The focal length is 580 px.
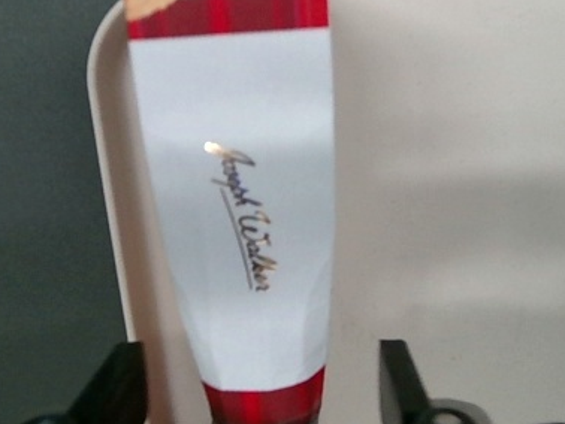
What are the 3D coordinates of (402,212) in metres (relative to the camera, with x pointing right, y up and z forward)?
(0.045, 0.000, 0.215)

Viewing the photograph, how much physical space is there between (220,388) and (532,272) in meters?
0.145

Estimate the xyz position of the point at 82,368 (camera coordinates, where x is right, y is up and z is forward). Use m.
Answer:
(-0.076, -0.059, 0.228)

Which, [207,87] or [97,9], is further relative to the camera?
[97,9]

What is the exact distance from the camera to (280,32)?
0.106m

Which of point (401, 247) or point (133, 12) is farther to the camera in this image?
point (401, 247)

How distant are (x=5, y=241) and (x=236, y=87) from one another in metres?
0.146

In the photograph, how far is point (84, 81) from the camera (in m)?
0.204

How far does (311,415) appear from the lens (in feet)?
0.448

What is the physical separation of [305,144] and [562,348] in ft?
0.571

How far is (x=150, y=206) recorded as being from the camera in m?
0.214

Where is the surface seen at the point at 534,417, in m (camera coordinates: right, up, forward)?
(0.103, -0.084, 0.239)

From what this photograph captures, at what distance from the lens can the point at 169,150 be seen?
0.115 meters

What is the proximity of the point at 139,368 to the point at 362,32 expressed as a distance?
13.0 centimetres

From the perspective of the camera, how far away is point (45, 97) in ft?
0.673

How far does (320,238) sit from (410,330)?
0.120 metres

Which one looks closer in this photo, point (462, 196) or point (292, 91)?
point (292, 91)

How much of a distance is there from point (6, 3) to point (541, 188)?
204 mm

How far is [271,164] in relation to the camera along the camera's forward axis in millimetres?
115

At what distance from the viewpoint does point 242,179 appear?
0.382ft

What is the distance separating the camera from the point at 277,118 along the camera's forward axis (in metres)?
0.112
